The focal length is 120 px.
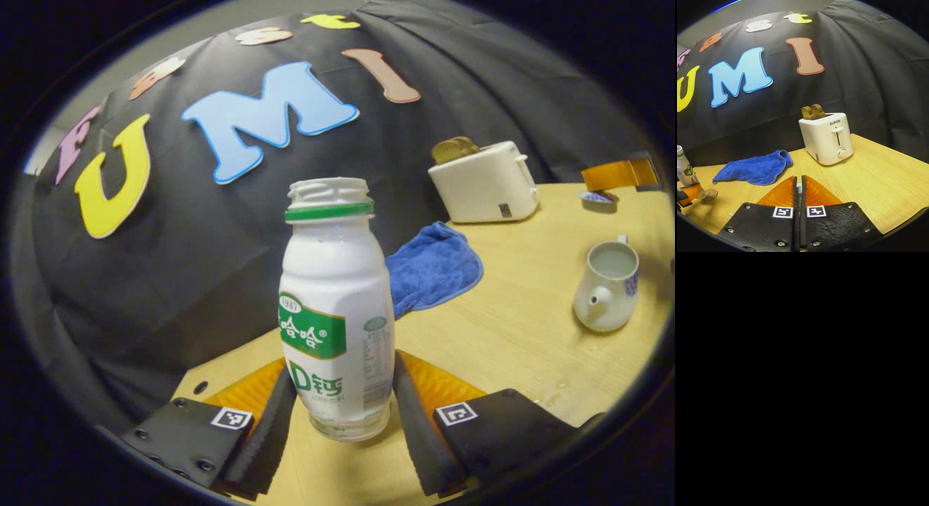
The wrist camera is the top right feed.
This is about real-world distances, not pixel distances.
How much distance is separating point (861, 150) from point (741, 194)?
0.429 meters

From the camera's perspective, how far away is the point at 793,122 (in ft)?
1.758

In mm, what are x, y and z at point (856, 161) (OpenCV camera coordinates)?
(166, 122, 300)

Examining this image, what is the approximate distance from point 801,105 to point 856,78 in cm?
35.2

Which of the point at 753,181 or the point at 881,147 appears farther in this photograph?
the point at 881,147

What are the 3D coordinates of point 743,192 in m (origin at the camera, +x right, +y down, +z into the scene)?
(-0.172, 0.223, 0.238)

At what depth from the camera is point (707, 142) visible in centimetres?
44.6

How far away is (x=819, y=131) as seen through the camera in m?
0.301

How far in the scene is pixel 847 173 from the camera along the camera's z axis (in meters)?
0.253

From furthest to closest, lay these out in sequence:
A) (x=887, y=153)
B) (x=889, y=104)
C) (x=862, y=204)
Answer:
(x=889, y=104)
(x=887, y=153)
(x=862, y=204)

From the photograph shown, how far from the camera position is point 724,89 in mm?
428

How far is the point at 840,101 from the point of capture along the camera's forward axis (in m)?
0.593

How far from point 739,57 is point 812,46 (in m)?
0.429

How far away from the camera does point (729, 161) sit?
493 millimetres

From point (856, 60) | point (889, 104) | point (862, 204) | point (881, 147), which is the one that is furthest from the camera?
point (856, 60)

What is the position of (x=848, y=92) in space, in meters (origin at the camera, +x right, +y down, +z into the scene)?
(0.260, -0.214, 0.569)

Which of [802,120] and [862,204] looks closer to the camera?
[862,204]

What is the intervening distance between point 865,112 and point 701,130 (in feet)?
2.970

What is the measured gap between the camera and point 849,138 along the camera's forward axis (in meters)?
0.322

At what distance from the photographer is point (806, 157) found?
1.437 ft

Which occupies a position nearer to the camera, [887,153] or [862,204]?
[862,204]

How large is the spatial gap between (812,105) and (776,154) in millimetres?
249

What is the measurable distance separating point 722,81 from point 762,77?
0.727 feet
